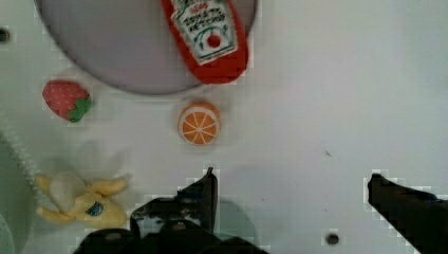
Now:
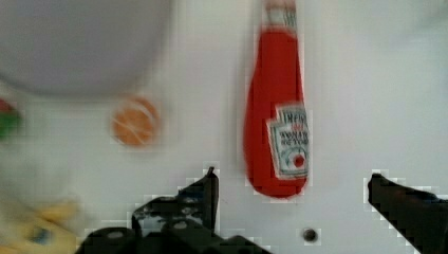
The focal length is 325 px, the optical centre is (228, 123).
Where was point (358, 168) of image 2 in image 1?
[268, 142]
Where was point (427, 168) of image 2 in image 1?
[327, 149]
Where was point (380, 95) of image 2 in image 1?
[292, 81]
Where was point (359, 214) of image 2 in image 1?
[266, 182]
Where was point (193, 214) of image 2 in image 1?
on the gripper
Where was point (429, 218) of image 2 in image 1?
on the gripper
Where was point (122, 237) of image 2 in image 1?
on the gripper
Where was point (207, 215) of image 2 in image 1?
on the gripper
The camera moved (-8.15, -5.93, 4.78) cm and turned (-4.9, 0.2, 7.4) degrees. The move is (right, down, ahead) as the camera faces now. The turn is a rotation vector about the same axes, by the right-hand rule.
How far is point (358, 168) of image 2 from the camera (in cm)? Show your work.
Same point in image 1: (268, 142)
Lens distortion: small
Without the rotation = (268, 142) rotated by (4.9, -0.2, -7.4) degrees = (267, 109)
Shift in x = 267 - 358 = -91 px
Pixels from centre = 267 - 228 = 39 px
Depth = (focal length · move right - pixels from centre · move ahead) / shift = (325 · (-8.15) - 39 · 4.78) / (-91) = (-2648.75 - 186.42) / (-91) = -2835.17 / (-91) = 31.2 cm
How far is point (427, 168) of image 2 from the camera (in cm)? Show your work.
Same point in image 1: (327, 149)
Lens distortion: small
Without the rotation = (327, 149) rotated by (4.9, -0.2, -7.4) degrees = (326, 108)
Shift in x = 326 - 427 = -101 px
Pixels from centre = 326 - 228 = 98 px
Depth = (focal length · move right - pixels from centre · move ahead) / shift = (325 · (-8.15) - 98 · 4.78) / (-101) = (-2648.75 - 468.44) / (-101) = -3117.19 / (-101) = 30.9 cm
